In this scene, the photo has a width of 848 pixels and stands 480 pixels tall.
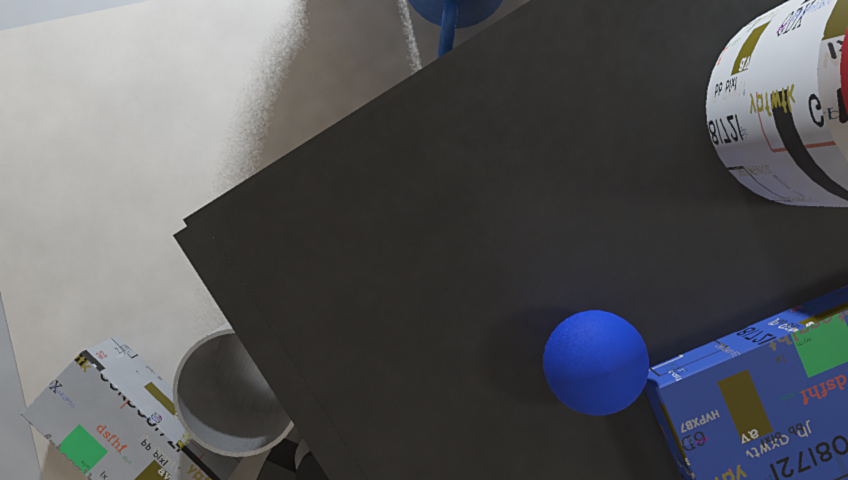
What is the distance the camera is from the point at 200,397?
0.591 metres

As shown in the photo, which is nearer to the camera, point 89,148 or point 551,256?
point 551,256

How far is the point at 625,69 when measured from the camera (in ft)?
1.157

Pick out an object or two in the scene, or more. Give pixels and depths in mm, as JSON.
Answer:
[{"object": "ball", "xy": [596, 363], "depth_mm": 317}]

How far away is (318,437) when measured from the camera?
36.2cm

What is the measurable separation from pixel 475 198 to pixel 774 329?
13.6 centimetres

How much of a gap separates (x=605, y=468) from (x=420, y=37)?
384mm

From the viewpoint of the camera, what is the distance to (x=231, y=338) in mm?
644

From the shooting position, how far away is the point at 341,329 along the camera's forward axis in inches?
14.15

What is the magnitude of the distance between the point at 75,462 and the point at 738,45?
511 mm

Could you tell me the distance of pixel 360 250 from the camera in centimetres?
35.7

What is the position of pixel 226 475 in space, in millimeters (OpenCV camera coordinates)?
(-146, 174, 604)

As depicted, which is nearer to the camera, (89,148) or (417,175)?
(417,175)

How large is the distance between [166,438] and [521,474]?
317 mm

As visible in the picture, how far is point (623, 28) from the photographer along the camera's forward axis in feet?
1.154

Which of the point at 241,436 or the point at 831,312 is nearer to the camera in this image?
the point at 831,312

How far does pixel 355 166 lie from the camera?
13.99 inches

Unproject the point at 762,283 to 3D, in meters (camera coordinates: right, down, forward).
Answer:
(0.148, 0.019, 0.358)
